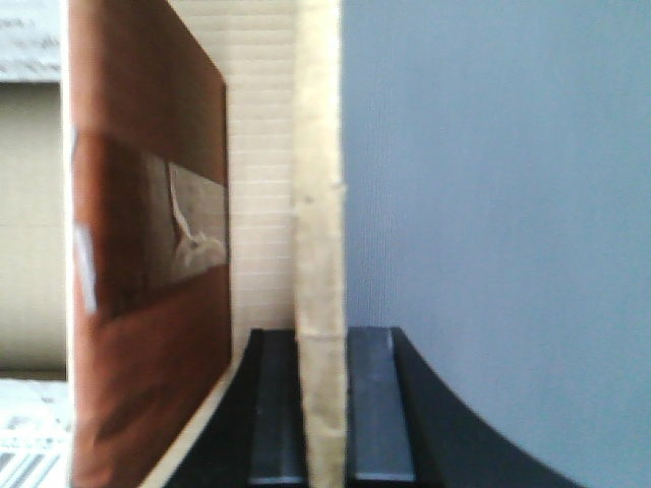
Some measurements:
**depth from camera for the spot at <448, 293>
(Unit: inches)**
approximately 16.2in

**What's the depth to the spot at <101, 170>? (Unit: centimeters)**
approximately 10.2cm

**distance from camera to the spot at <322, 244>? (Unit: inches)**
approximately 2.9in

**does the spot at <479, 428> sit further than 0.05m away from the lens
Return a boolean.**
true

